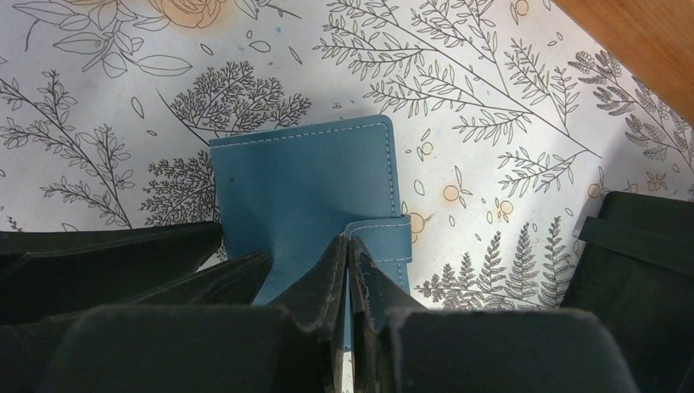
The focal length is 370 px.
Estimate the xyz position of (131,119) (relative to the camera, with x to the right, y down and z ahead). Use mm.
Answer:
(-89, -32, 152)

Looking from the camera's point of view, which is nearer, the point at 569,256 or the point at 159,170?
the point at 159,170

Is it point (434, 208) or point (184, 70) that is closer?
point (184, 70)

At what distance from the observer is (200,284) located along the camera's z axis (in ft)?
0.371

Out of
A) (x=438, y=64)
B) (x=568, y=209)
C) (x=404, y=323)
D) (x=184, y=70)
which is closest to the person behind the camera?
(x=404, y=323)

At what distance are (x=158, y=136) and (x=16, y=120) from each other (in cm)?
5.1

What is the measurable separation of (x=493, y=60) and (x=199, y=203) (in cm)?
15.5

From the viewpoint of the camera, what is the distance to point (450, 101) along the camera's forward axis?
0.586ft

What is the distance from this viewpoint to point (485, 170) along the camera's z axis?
18.8 centimetres

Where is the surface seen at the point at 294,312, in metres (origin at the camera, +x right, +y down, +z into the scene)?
(-0.011, 0.024, 0.076)

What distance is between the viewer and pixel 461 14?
173 millimetres

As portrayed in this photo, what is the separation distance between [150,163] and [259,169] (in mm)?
49

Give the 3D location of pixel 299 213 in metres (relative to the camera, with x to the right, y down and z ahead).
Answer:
(-0.020, 0.007, 0.152)

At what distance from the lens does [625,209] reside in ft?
0.626

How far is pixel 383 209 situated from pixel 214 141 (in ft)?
0.243

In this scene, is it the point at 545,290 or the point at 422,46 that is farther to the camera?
the point at 545,290

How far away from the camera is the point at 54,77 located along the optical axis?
14.4 centimetres

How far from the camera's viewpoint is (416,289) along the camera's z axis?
191mm

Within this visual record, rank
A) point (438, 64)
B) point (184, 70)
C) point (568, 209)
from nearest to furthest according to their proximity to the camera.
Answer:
point (184, 70) → point (438, 64) → point (568, 209)

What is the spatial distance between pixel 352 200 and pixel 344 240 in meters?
0.019

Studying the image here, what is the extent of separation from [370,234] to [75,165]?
12.5 cm

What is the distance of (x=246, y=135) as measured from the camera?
0.145 metres

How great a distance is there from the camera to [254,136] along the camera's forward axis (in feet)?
0.475
